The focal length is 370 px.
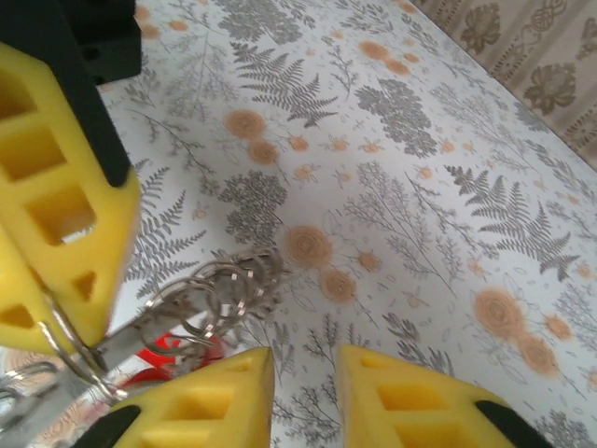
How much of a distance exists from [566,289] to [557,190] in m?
0.13

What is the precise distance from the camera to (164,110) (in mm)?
354

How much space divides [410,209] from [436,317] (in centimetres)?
10.6

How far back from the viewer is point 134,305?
25.1 cm

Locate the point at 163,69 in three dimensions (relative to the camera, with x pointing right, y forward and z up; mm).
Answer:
(-147, 385, 164)

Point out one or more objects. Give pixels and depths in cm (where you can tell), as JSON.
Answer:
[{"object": "table", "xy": [420, 187], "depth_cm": 37.0}, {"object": "keyring", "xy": [229, 285]}, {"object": "red-tagged key", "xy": [169, 353]}]

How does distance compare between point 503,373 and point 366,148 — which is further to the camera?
point 366,148

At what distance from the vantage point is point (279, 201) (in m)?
0.32

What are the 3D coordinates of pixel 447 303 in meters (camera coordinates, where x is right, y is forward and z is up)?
(0.122, 0.303, -0.067)

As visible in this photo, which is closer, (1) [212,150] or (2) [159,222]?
(2) [159,222]

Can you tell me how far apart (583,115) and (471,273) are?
0.32 metres

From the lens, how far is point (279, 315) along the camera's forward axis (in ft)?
0.88

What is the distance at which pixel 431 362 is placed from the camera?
273mm

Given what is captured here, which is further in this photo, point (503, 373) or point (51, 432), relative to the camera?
point (503, 373)

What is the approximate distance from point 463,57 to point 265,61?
0.30 m

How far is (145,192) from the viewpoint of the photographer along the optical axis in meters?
0.30

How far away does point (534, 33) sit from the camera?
0.49m

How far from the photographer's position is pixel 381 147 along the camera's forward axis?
0.39 m
